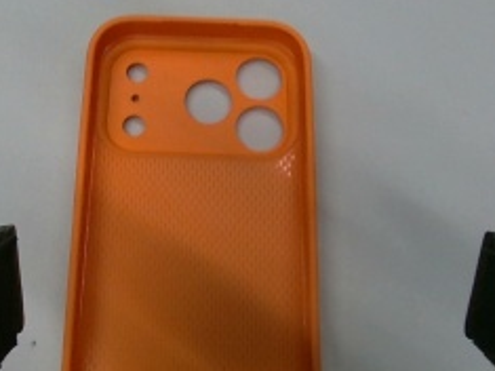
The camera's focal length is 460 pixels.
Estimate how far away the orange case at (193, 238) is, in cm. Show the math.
True size ≈ 7.6 cm
Edge pixels: (74, 238), (314, 238)
Size in the image = 314 - 74 = 240 px
Distance = focal length · true size / size in the image = 460 · 7.6 / 240 = 14.6 cm
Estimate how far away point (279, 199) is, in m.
0.149
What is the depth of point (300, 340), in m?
0.140
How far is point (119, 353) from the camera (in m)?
0.139
